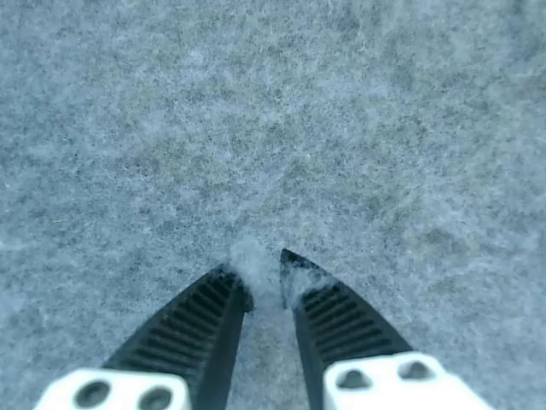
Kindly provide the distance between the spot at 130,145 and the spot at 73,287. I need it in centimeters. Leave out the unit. 5.5
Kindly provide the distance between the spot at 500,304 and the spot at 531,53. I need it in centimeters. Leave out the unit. 8.5
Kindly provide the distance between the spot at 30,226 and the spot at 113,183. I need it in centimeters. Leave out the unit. 3.5
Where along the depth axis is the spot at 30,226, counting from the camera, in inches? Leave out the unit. 5.7
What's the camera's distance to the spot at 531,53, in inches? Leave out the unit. 5.2
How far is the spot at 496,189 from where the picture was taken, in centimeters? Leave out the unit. 12.9
